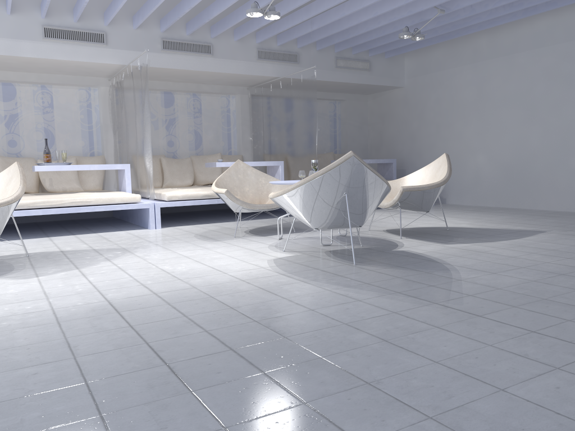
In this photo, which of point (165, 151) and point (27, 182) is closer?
point (27, 182)

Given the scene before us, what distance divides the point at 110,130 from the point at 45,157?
1476 millimetres

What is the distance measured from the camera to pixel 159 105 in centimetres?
775

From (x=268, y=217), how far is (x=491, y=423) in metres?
5.43

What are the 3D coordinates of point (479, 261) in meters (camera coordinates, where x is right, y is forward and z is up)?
(1.29, 3.34, -0.31)

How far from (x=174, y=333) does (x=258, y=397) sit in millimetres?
699

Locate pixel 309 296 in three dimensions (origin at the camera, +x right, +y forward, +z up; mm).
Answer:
(113, 2546, -415)

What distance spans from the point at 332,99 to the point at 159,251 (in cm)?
599

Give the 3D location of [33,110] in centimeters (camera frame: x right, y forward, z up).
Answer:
(-350, 687, 145)

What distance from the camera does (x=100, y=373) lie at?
164cm

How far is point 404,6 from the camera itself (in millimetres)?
6083

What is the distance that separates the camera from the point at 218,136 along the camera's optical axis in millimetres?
8279

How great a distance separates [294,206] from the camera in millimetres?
3520

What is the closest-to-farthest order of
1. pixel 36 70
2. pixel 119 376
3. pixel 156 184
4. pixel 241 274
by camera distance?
1. pixel 119 376
2. pixel 241 274
3. pixel 36 70
4. pixel 156 184

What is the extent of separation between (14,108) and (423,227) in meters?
5.58

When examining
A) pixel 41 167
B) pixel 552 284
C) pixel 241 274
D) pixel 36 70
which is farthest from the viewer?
pixel 36 70

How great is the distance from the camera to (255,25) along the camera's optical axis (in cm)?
644

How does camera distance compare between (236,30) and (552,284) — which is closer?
(552,284)

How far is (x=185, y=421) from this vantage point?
1315 millimetres

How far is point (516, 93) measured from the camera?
22.6 ft

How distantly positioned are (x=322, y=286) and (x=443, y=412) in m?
1.45

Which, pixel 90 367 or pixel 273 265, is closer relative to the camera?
pixel 90 367

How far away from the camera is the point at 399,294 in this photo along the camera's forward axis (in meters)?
2.53
